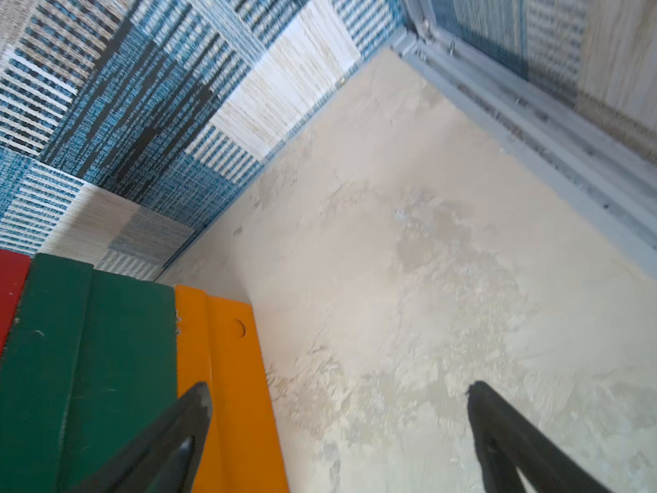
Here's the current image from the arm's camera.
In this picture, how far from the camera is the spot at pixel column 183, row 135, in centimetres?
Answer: 47.6
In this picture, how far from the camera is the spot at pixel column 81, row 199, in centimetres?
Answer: 50.2
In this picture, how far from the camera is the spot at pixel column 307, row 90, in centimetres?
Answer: 48.0
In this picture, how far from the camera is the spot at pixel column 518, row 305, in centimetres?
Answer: 22.9
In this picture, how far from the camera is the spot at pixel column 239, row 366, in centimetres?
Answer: 34.5
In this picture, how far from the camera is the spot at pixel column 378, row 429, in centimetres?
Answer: 26.5
